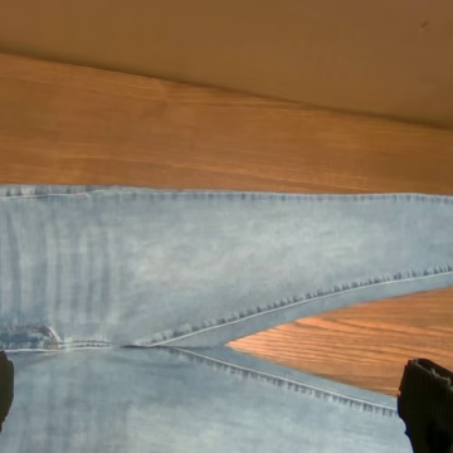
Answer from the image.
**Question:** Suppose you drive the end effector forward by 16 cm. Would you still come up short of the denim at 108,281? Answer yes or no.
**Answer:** Yes

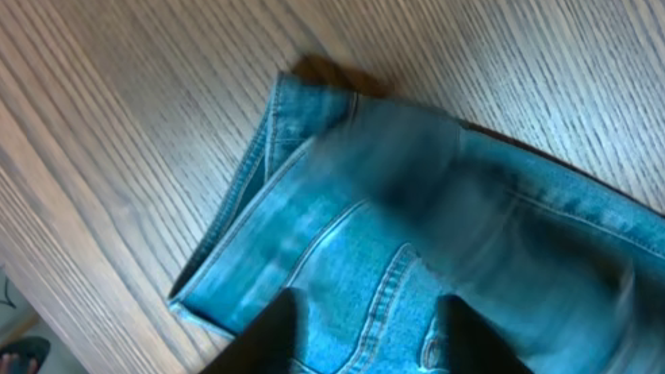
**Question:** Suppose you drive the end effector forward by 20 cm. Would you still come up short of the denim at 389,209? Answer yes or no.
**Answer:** No

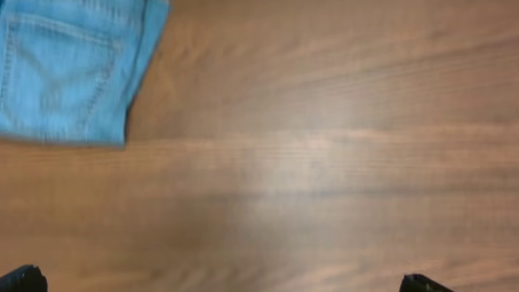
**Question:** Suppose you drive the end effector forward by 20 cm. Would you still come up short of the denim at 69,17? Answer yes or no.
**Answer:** Yes

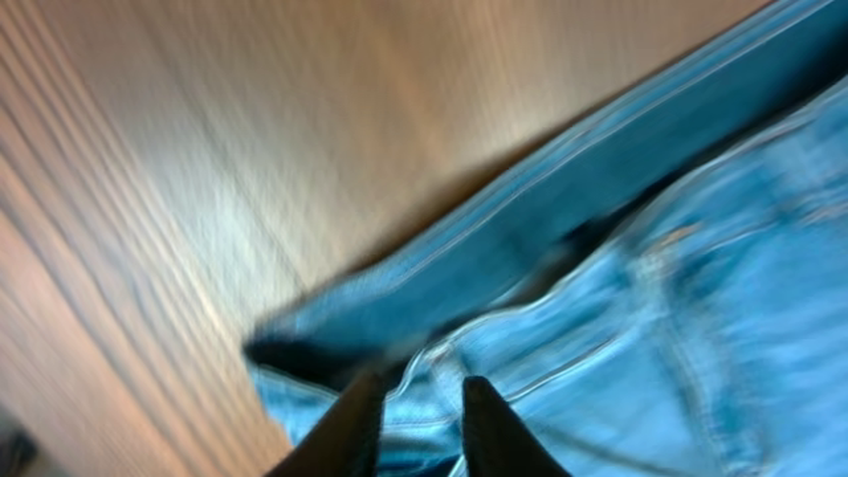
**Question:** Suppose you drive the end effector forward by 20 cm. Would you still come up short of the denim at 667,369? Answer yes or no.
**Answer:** No

